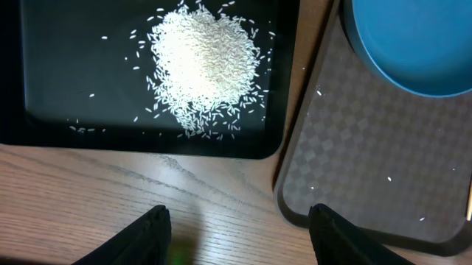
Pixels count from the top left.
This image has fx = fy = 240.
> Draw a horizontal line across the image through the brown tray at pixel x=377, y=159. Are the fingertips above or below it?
Below.
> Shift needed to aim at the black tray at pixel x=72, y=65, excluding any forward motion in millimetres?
166 millimetres to the left, 29 millimetres up.
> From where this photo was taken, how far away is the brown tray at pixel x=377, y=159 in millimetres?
298 millimetres.
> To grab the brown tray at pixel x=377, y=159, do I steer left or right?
Right.
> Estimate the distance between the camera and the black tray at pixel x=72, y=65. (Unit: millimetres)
239 millimetres.
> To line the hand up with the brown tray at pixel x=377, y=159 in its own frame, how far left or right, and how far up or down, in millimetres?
176 millimetres to the right, 89 millimetres down.
